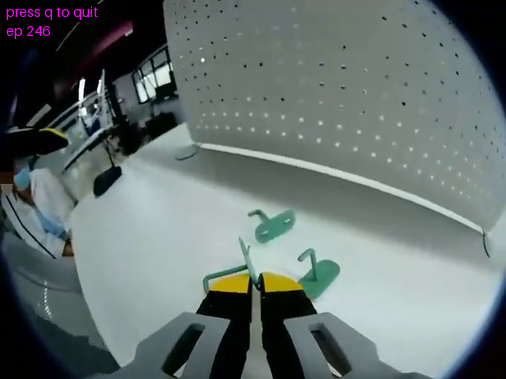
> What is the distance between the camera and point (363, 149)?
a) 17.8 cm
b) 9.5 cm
a) 17.8 cm
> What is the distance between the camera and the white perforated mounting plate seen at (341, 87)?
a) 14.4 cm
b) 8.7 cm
a) 14.4 cm
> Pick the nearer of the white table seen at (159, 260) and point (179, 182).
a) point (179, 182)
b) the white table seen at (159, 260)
b) the white table seen at (159, 260)
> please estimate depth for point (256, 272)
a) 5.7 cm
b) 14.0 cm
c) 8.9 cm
b) 14.0 cm
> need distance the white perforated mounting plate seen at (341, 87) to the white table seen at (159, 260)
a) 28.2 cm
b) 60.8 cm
a) 28.2 cm
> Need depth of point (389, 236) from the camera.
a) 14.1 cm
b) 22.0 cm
a) 14.1 cm
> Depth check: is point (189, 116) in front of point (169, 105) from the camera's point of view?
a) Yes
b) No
a) Yes
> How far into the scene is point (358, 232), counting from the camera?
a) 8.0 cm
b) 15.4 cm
b) 15.4 cm
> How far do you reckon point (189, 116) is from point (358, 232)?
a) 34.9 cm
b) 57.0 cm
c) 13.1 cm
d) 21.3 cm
a) 34.9 cm
